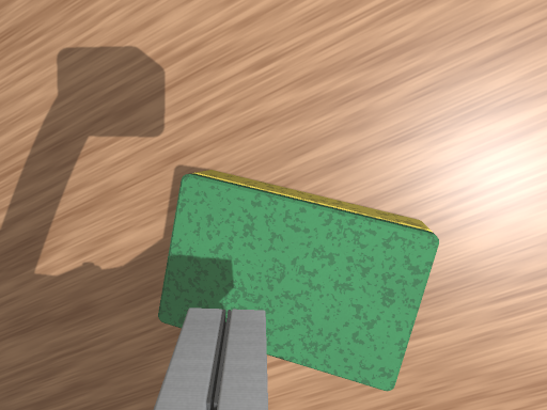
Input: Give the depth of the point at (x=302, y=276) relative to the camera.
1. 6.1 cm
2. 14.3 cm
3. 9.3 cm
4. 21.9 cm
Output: 2. 14.3 cm
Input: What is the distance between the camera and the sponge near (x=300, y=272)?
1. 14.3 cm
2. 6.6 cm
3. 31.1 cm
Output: 1. 14.3 cm
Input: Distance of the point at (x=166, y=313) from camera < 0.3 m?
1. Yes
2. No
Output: 1. Yes
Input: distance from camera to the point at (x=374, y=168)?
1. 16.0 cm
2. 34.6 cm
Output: 1. 16.0 cm
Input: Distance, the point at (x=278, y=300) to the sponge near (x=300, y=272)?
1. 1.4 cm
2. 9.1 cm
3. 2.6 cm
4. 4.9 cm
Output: 1. 1.4 cm
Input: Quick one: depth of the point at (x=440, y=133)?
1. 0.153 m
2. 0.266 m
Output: 1. 0.153 m
